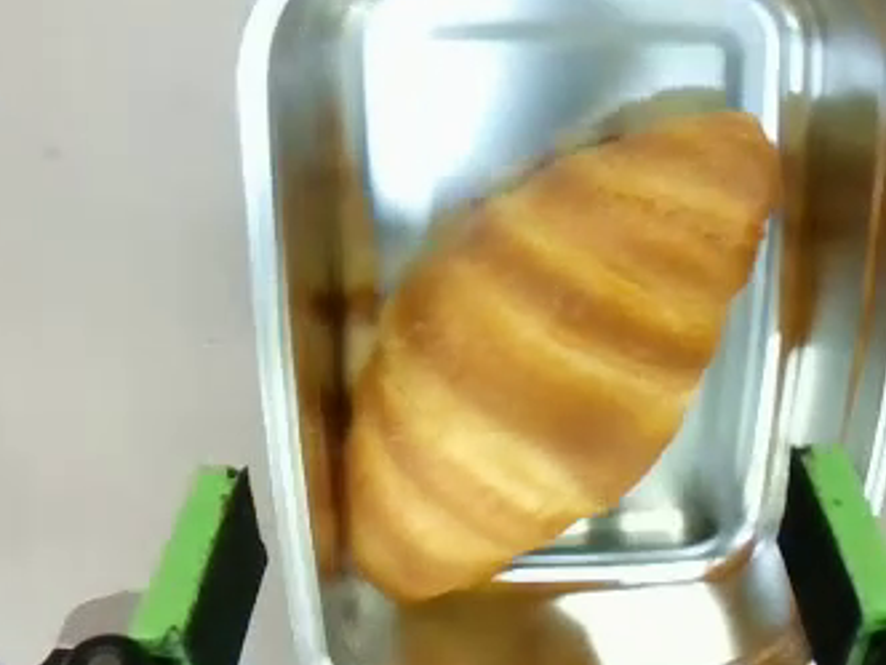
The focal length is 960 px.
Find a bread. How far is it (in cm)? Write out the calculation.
Pixel: (551, 337)
Opposite edges: (443, 239), (664, 445)
Span in the image = √((664 - 443)² + (445 - 239)²) = 302 px
Actual span ≈ 6.6 cm
Depth = focal length × actual span / span in the image = 960 × 6.6 / 302 = 21.0 cm
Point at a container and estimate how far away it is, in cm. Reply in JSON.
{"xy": [430, 49], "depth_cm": 20.8}
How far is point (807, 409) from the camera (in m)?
0.220
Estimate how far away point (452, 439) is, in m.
0.197
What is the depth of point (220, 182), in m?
0.223
